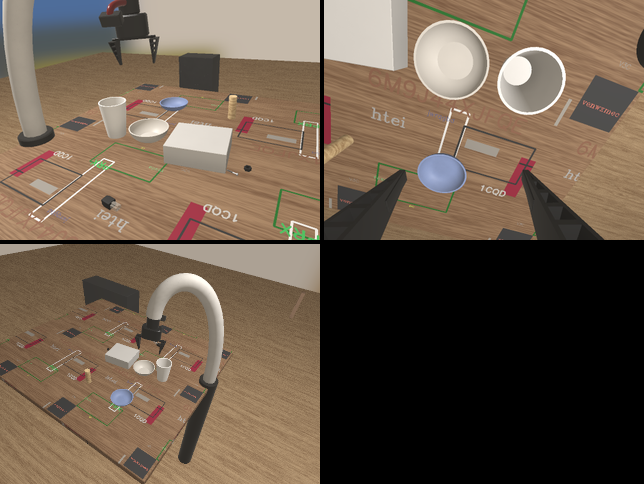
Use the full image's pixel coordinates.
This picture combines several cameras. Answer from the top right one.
(1) Distance from camera: which is greater, the bowl near (450, 59) or the box near (366, 32)?
Solution: The bowl.
(2) How far is it from point (605, 190) over to the cylinder near (336, 147)?
Solution: 161.1 cm.
(3) Point (429, 107) — depth?
Solution: 29.6 cm.
(4) For the cylinder near (336, 147) and point (338, 183), which is farther from the camera?
Solution: Point (338, 183).
(5) depth from camera for the cup near (531, 81)
Solution: 25.8 cm.
(6) Which of point (605, 190) and point (513, 130) is at the greater distance from the camera?
Solution: Point (605, 190).
